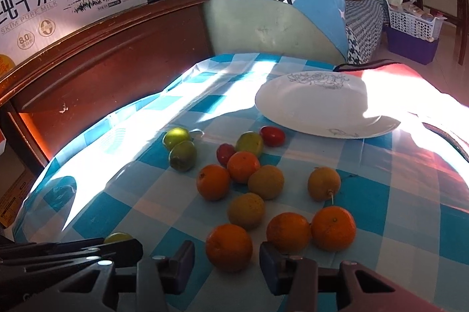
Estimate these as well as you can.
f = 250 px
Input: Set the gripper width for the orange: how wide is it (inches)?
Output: Approx. 1.3in
